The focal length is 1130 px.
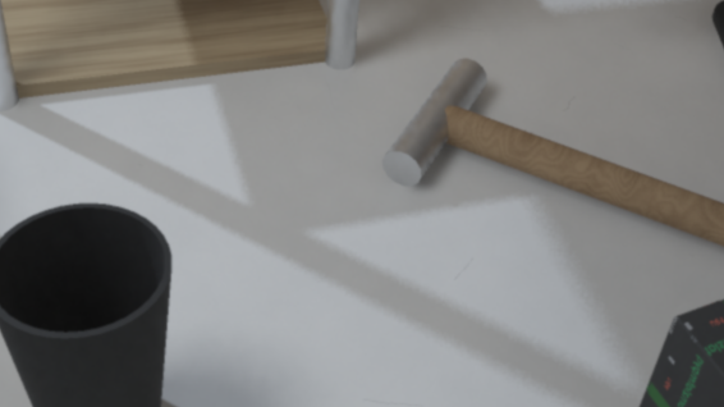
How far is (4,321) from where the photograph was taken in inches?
18.32

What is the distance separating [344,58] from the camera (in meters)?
0.777

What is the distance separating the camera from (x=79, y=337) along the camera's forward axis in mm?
460

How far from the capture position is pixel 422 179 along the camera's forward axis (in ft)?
2.323

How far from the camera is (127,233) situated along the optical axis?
51.8 cm

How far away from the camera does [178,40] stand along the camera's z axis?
0.777m

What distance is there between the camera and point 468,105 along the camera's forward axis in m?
0.740

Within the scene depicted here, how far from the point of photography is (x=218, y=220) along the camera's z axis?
0.671 m

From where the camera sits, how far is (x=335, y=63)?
30.69 inches

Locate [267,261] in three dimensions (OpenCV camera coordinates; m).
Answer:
(-0.054, 0.033, 0.651)
